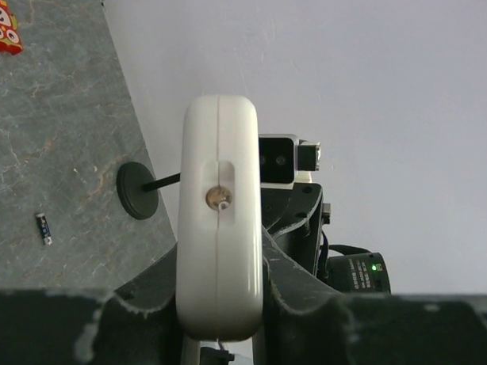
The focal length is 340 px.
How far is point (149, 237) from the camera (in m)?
0.676
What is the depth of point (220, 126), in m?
0.073
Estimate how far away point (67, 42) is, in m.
0.590
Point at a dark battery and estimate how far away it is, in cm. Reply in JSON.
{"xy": [42, 225], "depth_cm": 44.9}
